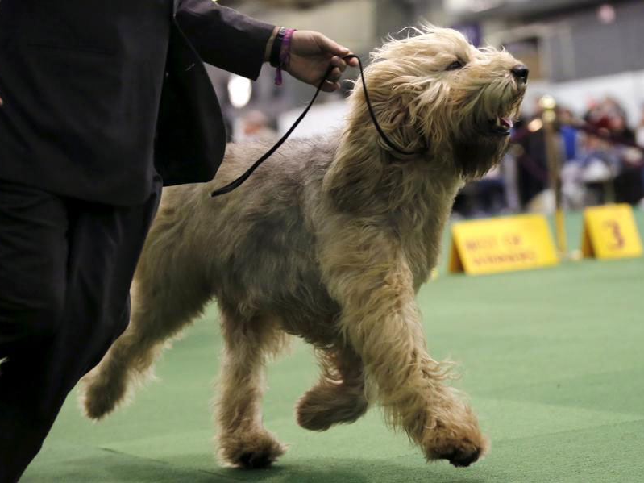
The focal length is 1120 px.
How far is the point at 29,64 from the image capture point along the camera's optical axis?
2538 millimetres

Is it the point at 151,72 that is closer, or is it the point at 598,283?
the point at 151,72

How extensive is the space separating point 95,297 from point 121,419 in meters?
2.24

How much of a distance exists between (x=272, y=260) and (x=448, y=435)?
35.9 inches

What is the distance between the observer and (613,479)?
10.2 ft

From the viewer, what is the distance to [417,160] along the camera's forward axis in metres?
3.39

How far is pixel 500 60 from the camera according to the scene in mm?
3309

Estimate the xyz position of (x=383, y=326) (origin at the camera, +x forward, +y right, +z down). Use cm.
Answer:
(320, 18, 24)

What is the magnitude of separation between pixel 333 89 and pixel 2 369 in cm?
125

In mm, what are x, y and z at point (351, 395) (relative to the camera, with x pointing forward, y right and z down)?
(3673, 95, 506)

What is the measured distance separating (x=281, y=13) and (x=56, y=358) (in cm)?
2040

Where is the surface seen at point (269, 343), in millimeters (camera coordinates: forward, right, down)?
(3991, -187, 366)

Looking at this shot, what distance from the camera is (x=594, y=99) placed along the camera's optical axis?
19243mm

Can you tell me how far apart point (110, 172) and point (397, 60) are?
122cm

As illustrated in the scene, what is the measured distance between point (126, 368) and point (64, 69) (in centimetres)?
181

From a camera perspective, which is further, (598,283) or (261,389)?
(598,283)

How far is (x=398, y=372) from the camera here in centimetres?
313

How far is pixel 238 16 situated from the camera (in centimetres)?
309

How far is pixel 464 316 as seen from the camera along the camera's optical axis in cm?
748

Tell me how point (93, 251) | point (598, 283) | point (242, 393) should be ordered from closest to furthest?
point (93, 251)
point (242, 393)
point (598, 283)

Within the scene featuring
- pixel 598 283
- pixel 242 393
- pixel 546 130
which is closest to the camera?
pixel 242 393

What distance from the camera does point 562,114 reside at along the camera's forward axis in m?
15.0

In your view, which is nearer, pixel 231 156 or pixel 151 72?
pixel 151 72
